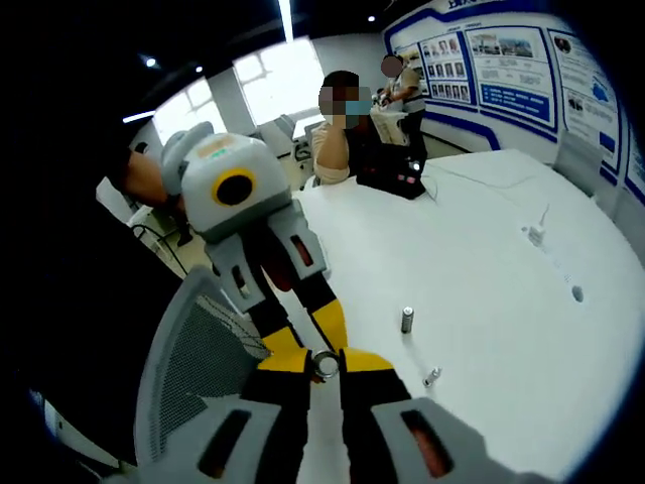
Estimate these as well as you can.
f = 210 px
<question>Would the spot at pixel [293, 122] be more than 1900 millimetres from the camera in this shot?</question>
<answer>yes</answer>
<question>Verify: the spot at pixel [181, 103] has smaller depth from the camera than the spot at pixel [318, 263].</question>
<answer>no</answer>
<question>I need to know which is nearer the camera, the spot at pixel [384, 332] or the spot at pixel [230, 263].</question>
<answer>the spot at pixel [230, 263]</answer>
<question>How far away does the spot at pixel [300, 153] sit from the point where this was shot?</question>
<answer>approx. 2054 millimetres</answer>
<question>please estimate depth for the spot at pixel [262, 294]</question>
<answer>approx. 135 millimetres</answer>
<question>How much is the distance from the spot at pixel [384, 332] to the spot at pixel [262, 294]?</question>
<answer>approx. 223 millimetres</answer>
